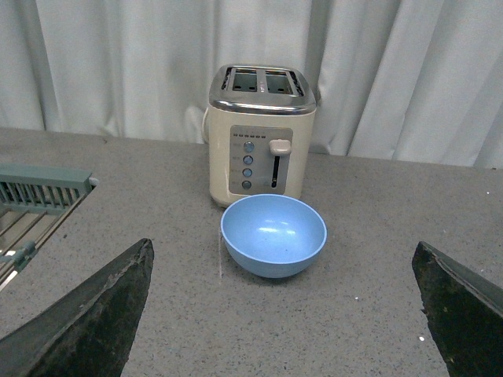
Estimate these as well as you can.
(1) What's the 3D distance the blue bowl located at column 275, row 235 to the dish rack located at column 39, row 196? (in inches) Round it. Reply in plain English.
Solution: The blue bowl located at column 275, row 235 and the dish rack located at column 39, row 196 are 18 inches apart.
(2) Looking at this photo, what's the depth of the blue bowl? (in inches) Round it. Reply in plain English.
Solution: From the viewpoint of this photo, the blue bowl is 18 inches away.
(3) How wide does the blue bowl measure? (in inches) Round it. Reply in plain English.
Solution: The width across the blue bowl works out to 5 inches.
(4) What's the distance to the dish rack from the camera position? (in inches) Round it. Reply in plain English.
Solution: From the lens, the dish rack is about 23 inches away.
